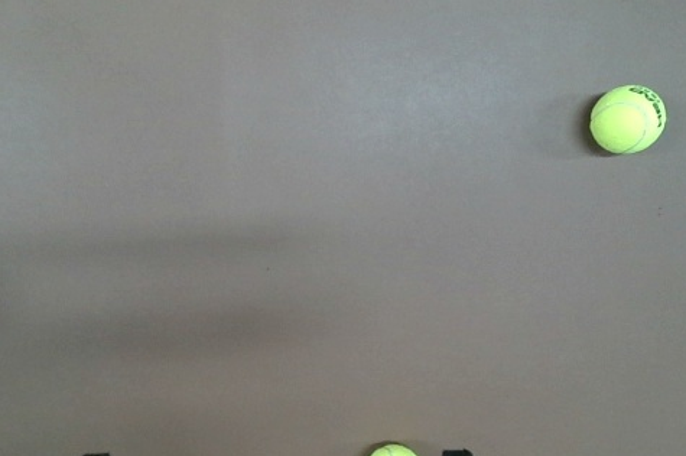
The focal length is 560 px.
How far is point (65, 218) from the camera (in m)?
0.624
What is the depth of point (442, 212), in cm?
61.3
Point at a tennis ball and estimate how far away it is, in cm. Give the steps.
Position in the image: (627, 116)
Edges: (628, 85), (628, 153)
Size in pixels = 153 - 85 = 68 px
Actual size ≈ 6.6 cm
Depth = focal length · actual size / size in pixels = 560 · 6.6 / 68 = 54.4 cm
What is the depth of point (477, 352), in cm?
64.1
